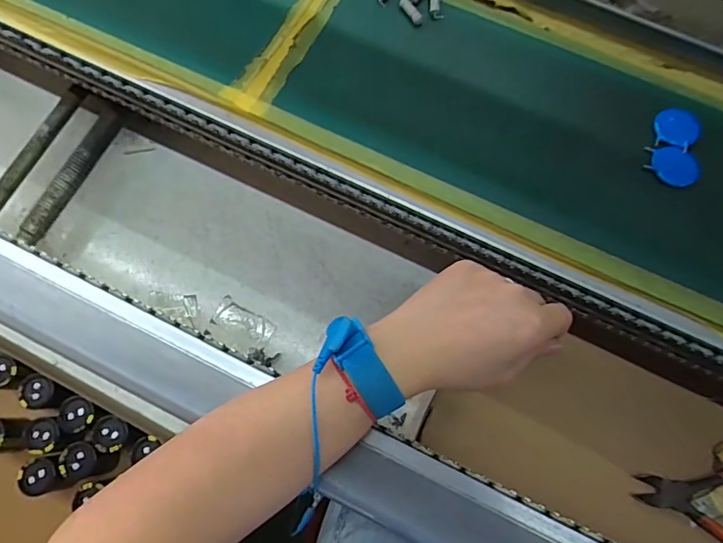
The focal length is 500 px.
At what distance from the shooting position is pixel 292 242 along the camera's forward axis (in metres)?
0.464

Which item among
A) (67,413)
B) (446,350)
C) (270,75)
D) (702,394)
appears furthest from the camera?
(67,413)

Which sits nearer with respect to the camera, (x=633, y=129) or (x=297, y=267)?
(x=633, y=129)

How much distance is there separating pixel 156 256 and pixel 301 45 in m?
0.225

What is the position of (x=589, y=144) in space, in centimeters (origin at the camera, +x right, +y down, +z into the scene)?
(18.7, -10.4, 41.3)

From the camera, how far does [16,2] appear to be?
1.277 ft

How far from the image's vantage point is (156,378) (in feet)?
1.040

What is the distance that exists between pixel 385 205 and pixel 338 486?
191 millimetres

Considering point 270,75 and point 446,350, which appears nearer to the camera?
point 446,350

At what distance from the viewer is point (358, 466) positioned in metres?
0.305

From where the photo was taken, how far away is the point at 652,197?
0.403m

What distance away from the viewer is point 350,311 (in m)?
0.452

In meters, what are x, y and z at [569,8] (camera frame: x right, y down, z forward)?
(0.159, -0.201, 0.386)

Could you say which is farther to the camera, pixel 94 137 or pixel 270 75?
pixel 94 137

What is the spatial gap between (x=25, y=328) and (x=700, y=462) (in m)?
0.528

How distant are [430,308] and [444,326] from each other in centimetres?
1.4

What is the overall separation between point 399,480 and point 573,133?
1.000ft

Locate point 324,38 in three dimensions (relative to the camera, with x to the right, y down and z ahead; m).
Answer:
(-0.029, -0.185, 0.401)

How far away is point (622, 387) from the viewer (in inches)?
16.96

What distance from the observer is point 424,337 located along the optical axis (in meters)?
0.291

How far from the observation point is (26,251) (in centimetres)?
35.0

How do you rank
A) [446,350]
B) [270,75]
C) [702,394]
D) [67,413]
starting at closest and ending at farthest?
[446,350] < [270,75] < [702,394] < [67,413]

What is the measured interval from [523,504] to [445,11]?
369 millimetres
